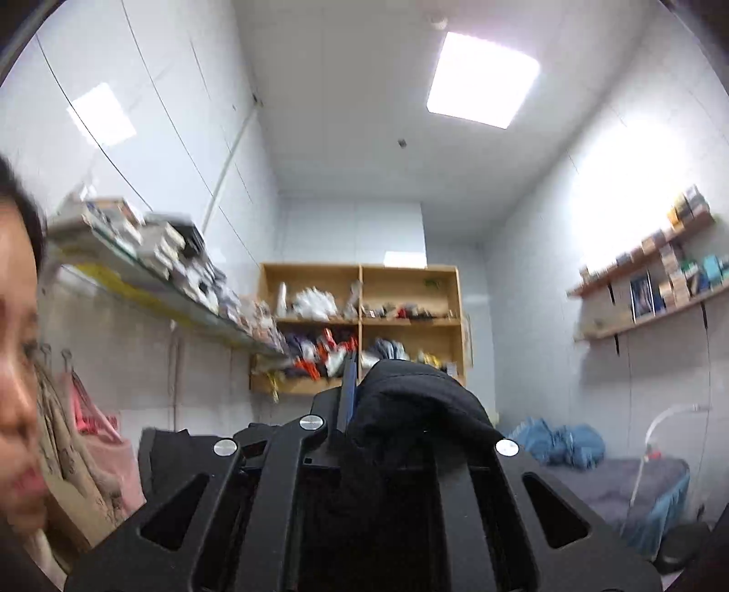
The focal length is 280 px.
The point at (427,181) is less than 470 cm from camera, true? Yes.
How far does the point at (151,199) lie from the point of view of this shot, in centimetres? No need to be exact. Approximately 68 cm.
Quick one: depth of the point at (218,115), in centimetres? No need to be exact. Approximately 99 cm.
In terms of depth, which comes first from the camera: the point at (187,341) or the point at (313,89)? The point at (187,341).
Checking: how far is the point at (218,115) from the point at (300,184), in centimetres? No need to be exact. Approximately 126 cm.
